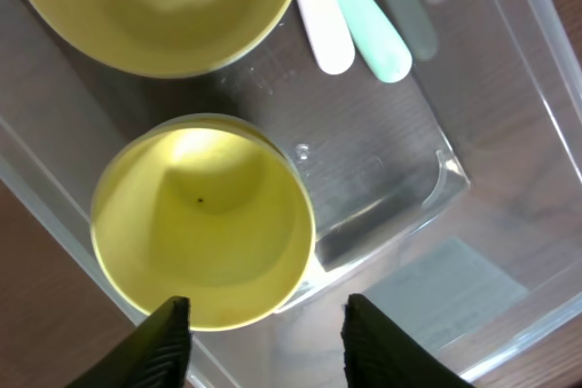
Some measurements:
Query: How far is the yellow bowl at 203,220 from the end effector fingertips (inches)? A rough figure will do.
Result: That's about 4in.
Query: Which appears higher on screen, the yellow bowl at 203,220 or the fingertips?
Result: In the picture, the yellow bowl at 203,220 appears higher than the fingertips.
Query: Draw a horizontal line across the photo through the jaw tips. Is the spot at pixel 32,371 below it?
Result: Yes.
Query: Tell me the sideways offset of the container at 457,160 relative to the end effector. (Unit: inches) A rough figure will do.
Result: Close to 5in to the right.
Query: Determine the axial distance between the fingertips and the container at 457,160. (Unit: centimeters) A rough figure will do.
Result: Around 15cm forward.
